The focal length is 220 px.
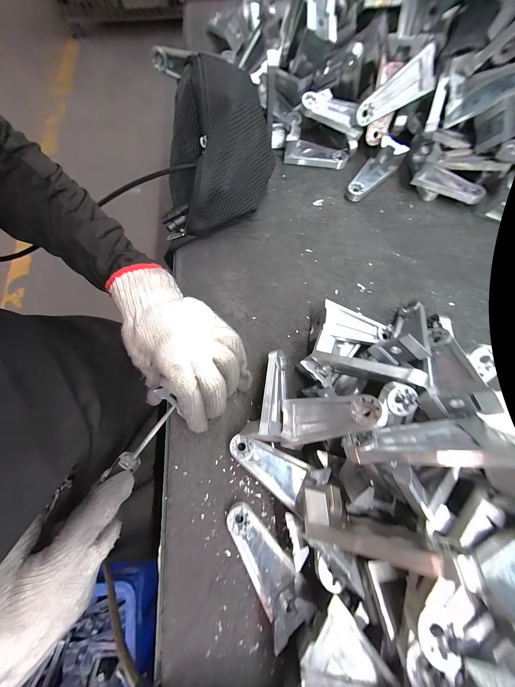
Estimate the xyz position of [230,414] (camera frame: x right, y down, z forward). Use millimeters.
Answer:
(-31, 81, 248)

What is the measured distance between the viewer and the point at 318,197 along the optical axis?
0.328 metres

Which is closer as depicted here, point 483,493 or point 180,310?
point 483,493

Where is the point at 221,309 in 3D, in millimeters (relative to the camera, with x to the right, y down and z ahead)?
(-47, -44, 283)

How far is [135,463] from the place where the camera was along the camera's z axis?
0.225 meters

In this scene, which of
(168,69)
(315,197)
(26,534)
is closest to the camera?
(26,534)

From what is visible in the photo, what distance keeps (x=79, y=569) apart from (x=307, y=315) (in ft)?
1.081

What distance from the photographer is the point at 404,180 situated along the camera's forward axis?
1.107 ft

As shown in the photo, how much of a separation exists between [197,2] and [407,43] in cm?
54.4

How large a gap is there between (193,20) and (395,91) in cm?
45.8

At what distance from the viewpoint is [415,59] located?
10.65 inches

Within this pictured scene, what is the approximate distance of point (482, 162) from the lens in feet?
0.996

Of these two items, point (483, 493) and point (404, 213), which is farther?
point (404, 213)

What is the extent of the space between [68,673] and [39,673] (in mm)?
65

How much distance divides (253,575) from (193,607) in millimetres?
63

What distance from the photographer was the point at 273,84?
0.353 meters

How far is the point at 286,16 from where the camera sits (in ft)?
1.175

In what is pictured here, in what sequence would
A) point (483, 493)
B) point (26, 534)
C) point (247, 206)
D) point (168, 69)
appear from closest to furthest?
1. point (483, 493)
2. point (26, 534)
3. point (247, 206)
4. point (168, 69)

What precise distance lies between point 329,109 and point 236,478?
0.521m

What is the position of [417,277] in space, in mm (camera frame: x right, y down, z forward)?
(215, -90, 295)

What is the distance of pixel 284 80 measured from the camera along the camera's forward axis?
34.4 centimetres

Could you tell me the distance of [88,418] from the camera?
0.847 ft

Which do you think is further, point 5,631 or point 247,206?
point 247,206
